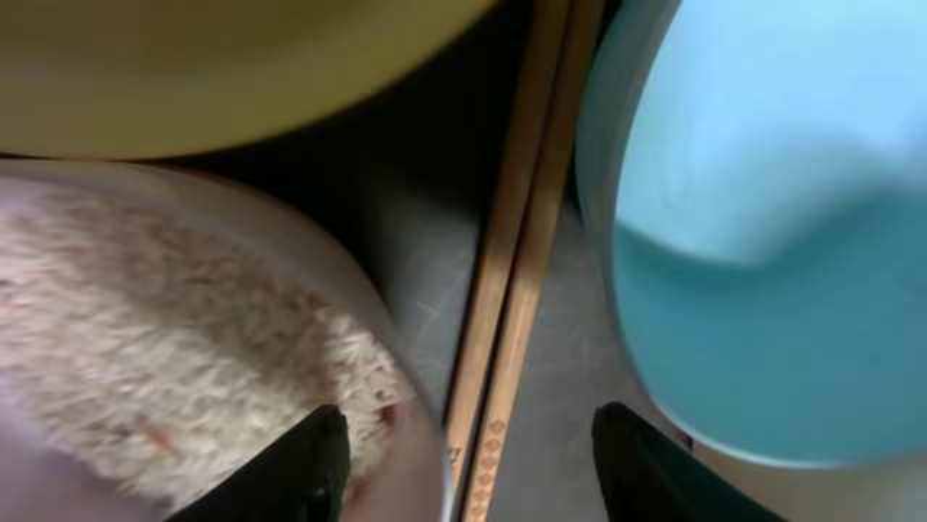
In the image, the chopstick @ (536, 239) is, relative to the rice @ (131, 389), on the right.
Sliding the chopstick @ (536, 239) over to the rice @ (131, 389) would move it in the image in this vertical direction: down.
